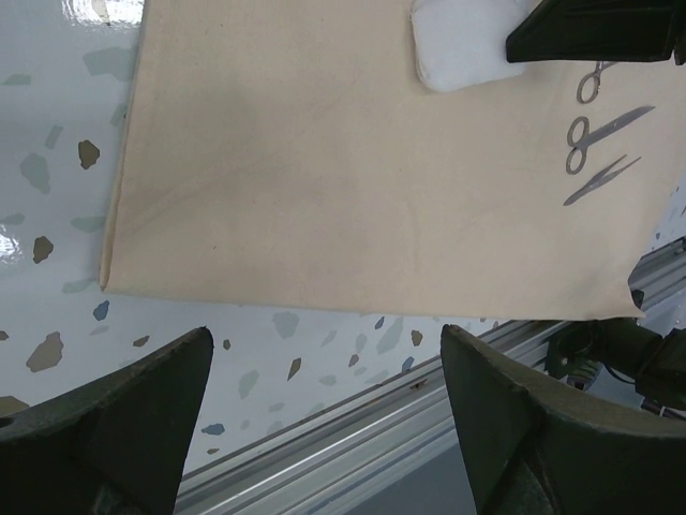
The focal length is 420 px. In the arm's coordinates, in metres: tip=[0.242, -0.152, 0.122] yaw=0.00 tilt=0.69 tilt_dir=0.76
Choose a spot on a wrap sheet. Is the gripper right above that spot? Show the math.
Wrap sheet: at (296, 174)
Going straight down, the gripper lands at: (233, 241)
Offset right in the image ≈ 0.040 m
Offset up in the image ≈ 0.034 m
Image right, in the arm's axes = (cos(yaw), sin(yaw)) = (cos(0.00), sin(0.00)) = (1.000, 0.000)
Image up, in the arm's axes = (-sin(yaw), cos(yaw)) = (0.000, 1.000)
Move = offset right × image right + offset up × image up = 0.040 × (1.000, 0.000) + 0.034 × (0.000, 1.000) = (0.040, 0.034) m
Goal = tip + move = (0.242, -0.152) + (0.040, 0.034) = (0.282, -0.118) m
Length of the move = √(0.040² + 0.034²) = 0.052 m
Lined up (within 0.02 m)? 0.052 ≥ 0.02, so no
